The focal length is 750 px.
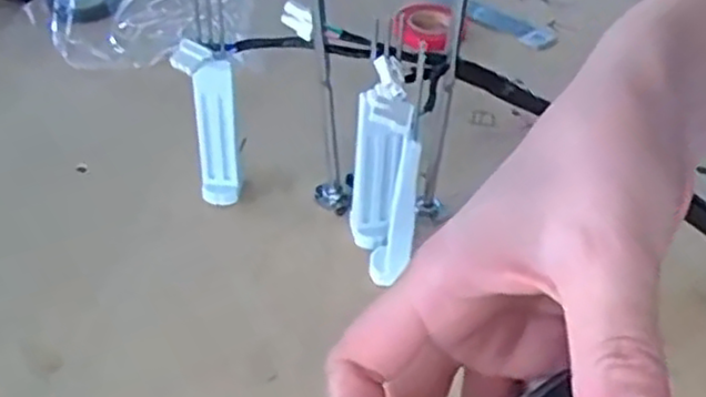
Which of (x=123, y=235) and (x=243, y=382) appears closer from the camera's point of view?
(x=243, y=382)

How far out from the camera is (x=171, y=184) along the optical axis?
0.48m

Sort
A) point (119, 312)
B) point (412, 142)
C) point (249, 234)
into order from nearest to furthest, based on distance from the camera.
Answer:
point (412, 142)
point (119, 312)
point (249, 234)

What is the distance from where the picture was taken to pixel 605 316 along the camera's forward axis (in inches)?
7.78

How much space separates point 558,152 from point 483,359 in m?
0.07

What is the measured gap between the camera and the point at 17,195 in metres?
0.47

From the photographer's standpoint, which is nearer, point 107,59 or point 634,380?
point 634,380

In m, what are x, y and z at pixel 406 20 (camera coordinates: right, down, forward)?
(0.044, -0.146, 0.625)

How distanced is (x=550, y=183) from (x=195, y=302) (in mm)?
240

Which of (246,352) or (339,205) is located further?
(339,205)

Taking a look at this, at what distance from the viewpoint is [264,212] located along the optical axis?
0.46 m

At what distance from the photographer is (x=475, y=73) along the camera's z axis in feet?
1.28

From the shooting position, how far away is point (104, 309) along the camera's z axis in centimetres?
39.9

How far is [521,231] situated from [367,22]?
53.5 centimetres

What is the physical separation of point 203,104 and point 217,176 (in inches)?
2.09

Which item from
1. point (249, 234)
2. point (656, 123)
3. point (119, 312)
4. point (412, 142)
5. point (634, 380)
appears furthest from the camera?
point (249, 234)

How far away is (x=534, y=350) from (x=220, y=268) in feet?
0.72

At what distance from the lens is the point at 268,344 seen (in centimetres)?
38.4

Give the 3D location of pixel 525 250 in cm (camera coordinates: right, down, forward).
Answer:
(4.8, 1.4, 21.7)

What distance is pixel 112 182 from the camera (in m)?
0.48

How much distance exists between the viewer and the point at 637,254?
20.3 cm

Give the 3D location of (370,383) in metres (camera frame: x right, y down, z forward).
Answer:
(0.005, 0.056, 0.232)

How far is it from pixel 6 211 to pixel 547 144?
14.07 inches
